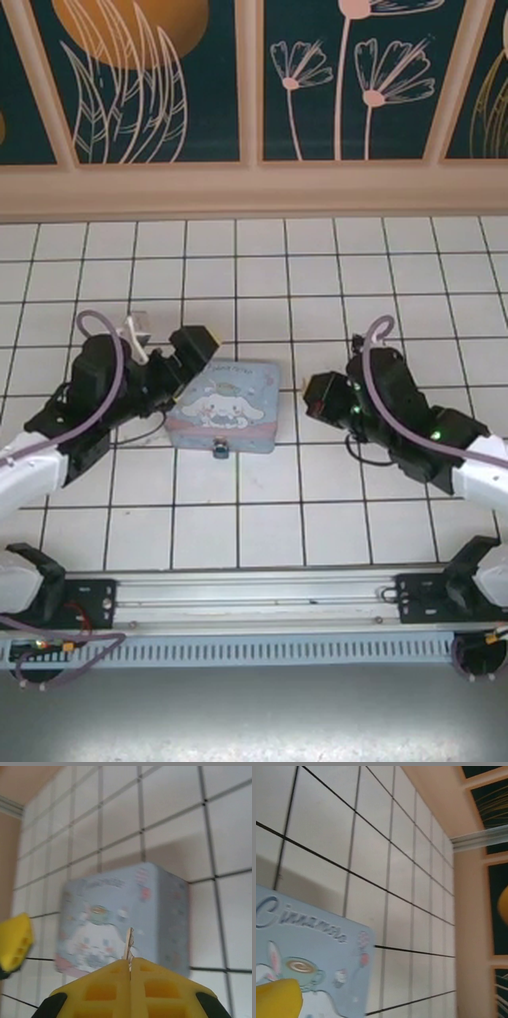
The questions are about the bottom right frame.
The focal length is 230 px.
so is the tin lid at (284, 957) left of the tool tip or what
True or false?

True.

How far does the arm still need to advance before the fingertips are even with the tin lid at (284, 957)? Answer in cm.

Approximately 5.2 cm.

